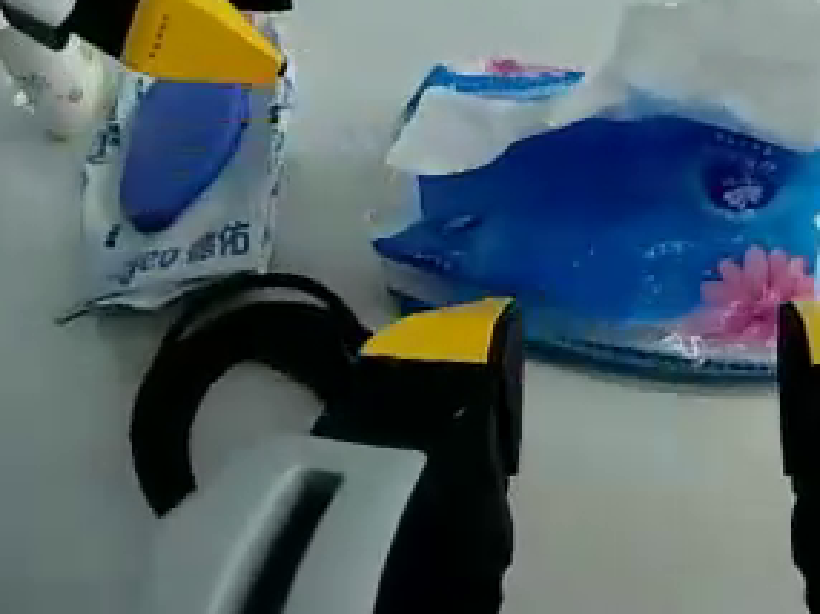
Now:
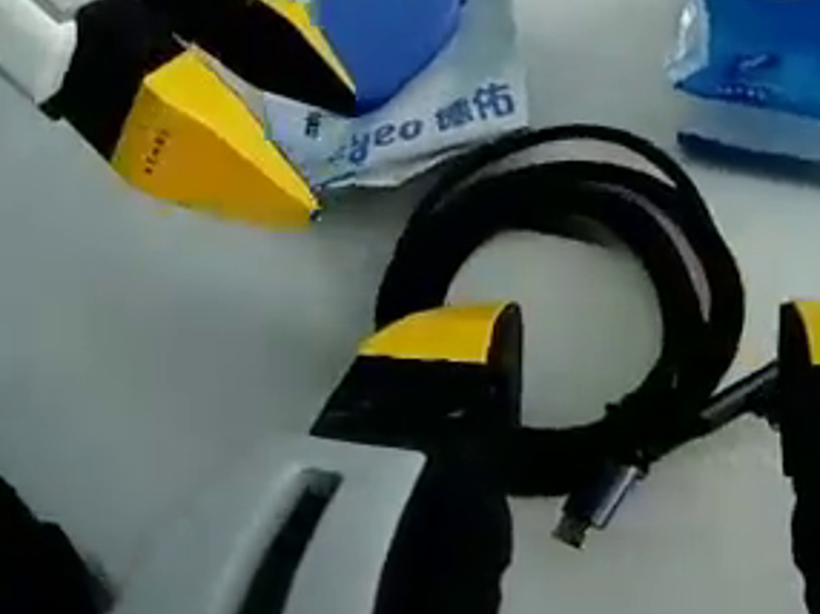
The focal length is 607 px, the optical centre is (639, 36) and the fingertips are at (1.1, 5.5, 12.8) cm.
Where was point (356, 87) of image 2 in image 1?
[145, 207]
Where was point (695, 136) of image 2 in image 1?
[402, 293]
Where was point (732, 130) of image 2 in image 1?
[434, 293]
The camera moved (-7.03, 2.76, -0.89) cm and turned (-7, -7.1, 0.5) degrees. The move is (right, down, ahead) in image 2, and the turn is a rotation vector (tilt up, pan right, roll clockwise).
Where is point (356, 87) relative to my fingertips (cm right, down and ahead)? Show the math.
Same point in image 1: (145, 207)
Lens distortion: too large to triangulate
Estimated depth ≈ 23.1 cm
Right of the camera ≈ -11.7 cm
Down from the camera ≈ 2.1 cm
Offset = (right, down, depth) − fingertips = (-11.7, 2.1, 23.1) − (1.1, 5.5, 12.8) = (-12.8, -3.4, 10.3) cm
Between the fingers? no
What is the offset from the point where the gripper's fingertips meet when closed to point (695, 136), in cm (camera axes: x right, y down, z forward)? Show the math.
Same point in image 1: (402, 293)
Lens distortion: too large to triangulate
Estimated depth ≈ 19.6 cm
Right of the camera = (x − centre x) × depth ÷ focal length = (695 − 639) × 19.6 ÷ 607 = 1.8 cm
Down from the camera = (y − centre y) × depth ÷ focal length = (136 − 36) × 19.6 ÷ 607 = 3.2 cm
Offset = (right, down, depth) − fingertips = (1.8, 3.2, 19.6) − (1.1, 5.5, 12.8) = (0.7, -2.3, 6.8) cm
Between the fingers? no
